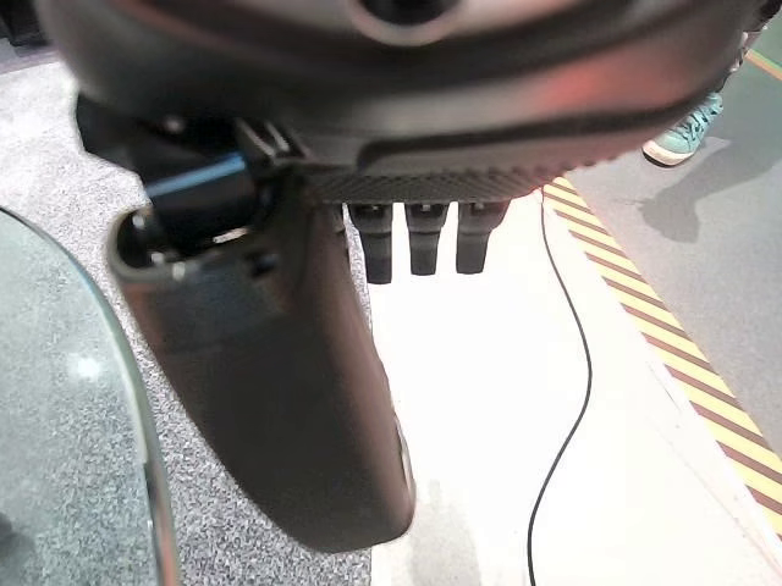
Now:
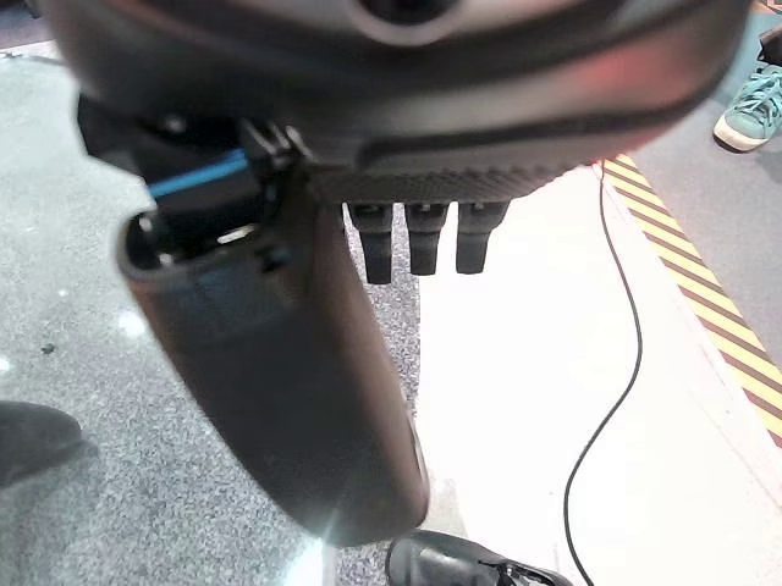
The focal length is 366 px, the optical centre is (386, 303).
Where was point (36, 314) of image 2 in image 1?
out of view
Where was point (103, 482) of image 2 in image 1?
[40, 579]
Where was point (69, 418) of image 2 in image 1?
out of view
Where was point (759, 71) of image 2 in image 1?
hidden
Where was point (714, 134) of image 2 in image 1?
[644, 152]
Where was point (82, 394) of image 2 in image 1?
[13, 481]
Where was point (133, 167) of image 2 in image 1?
on the gripper
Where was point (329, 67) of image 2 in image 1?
on the gripper
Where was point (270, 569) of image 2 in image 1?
out of view
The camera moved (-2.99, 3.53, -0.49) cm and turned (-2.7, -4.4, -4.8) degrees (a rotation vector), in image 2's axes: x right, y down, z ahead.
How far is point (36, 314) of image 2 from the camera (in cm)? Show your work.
In image 1: out of view, so can't triangulate
Depth by eye: about 50.8 cm
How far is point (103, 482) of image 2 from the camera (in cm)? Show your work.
In image 1: (40, 579)
Lens distortion: too large to triangulate
Depth by eye: about 40.9 cm
